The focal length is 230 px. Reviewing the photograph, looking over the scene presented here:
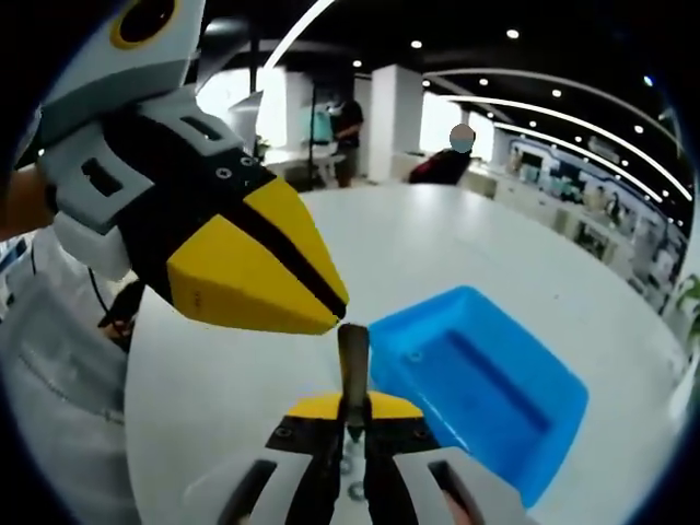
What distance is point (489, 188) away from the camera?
7.979 feet

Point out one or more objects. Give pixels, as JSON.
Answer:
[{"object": "tweezers", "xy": [352, 350]}]

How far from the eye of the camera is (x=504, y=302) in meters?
0.28

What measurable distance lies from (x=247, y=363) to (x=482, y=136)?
594.5cm

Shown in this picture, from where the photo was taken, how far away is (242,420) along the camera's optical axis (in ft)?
0.47

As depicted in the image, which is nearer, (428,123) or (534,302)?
(534,302)

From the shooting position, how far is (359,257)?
36.5 cm

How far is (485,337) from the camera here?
7.51 inches

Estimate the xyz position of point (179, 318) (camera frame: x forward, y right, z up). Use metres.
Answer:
(0.227, -0.217, -0.052)

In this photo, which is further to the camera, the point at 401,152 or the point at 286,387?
the point at 401,152

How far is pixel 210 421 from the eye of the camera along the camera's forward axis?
136 mm

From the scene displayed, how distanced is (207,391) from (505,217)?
2.887 ft

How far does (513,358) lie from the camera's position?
16.3 cm

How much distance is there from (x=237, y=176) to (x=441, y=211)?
2.077 feet

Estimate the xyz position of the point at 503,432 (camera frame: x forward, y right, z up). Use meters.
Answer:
(0.131, 0.127, -0.131)

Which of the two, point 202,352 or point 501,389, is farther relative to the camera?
point 202,352

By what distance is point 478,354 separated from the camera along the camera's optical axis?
195 millimetres

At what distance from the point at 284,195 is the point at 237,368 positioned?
18.3 cm
